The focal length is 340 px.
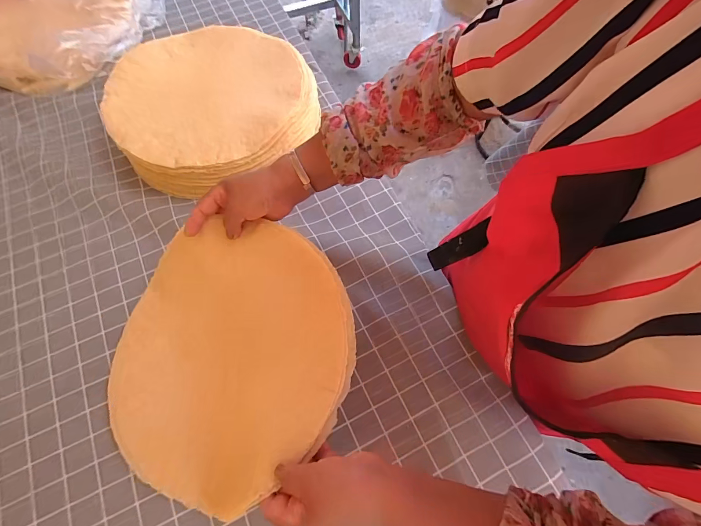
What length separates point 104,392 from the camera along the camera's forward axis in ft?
1.602

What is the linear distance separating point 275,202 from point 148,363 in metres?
0.304

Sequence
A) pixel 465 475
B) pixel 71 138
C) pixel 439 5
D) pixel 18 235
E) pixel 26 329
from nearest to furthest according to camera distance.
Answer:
pixel 465 475, pixel 26 329, pixel 18 235, pixel 71 138, pixel 439 5

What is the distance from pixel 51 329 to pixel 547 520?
2.225ft

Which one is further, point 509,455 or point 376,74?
point 376,74

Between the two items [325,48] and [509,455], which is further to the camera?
[325,48]

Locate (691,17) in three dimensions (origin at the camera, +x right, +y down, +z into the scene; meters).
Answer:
(0.154, -0.111, 0.153)

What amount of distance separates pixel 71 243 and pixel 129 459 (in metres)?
0.373

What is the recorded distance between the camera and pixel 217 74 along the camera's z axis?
2.158 ft

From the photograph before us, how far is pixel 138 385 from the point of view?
480 millimetres

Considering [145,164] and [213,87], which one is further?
[213,87]

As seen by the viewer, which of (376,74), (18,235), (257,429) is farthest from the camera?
(376,74)

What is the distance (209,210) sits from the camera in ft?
1.407

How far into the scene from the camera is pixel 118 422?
0.468m

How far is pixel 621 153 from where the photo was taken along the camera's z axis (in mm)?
182

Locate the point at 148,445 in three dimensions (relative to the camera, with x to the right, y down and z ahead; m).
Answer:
(-0.266, 0.240, 0.448)

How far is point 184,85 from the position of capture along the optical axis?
0.648 metres

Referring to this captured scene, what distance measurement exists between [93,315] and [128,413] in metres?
0.172

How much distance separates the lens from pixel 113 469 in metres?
0.447

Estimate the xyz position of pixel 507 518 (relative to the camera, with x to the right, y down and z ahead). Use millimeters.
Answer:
(123, 200, 267)

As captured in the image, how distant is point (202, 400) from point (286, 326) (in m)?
0.157

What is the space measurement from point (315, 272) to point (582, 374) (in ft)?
0.894

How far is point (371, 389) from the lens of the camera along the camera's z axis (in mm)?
477
